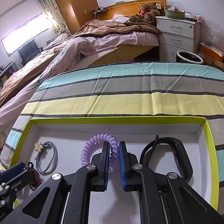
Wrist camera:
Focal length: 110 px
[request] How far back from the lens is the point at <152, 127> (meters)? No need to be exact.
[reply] Approximately 0.12 m.
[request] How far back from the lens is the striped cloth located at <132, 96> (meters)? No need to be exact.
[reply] Approximately 0.19 m.
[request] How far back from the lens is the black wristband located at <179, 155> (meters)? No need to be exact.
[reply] Approximately 0.10 m.
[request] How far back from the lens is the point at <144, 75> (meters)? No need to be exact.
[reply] Approximately 0.22 m.
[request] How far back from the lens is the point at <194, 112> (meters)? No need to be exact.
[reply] Approximately 0.14 m.
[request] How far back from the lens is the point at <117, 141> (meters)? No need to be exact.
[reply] Approximately 0.14 m.
